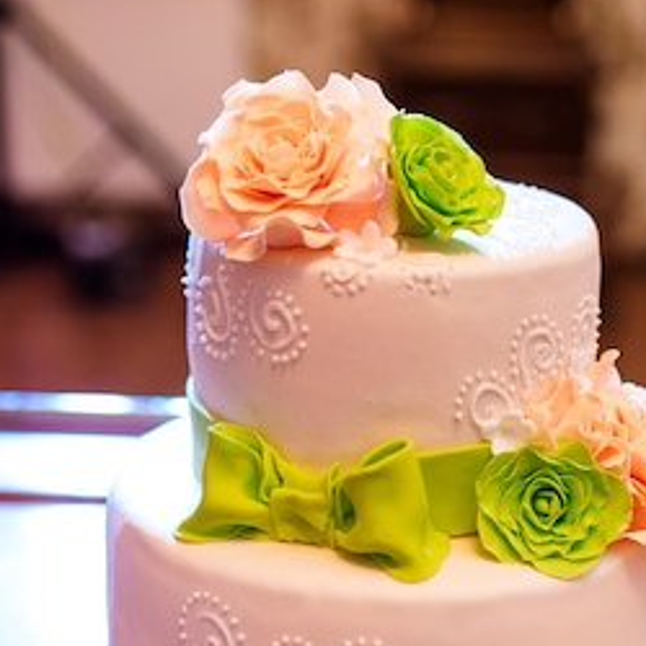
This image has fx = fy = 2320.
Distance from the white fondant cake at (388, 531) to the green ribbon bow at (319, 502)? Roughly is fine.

4 cm

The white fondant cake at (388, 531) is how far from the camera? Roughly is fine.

96 cm

